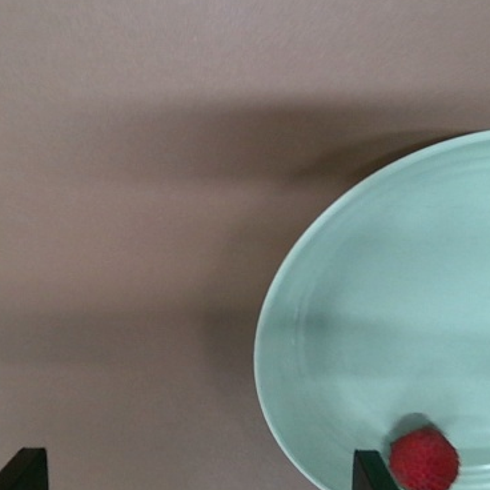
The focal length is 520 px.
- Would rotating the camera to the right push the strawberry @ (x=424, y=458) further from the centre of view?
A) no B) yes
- A
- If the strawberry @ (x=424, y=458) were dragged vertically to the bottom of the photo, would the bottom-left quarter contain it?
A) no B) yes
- A
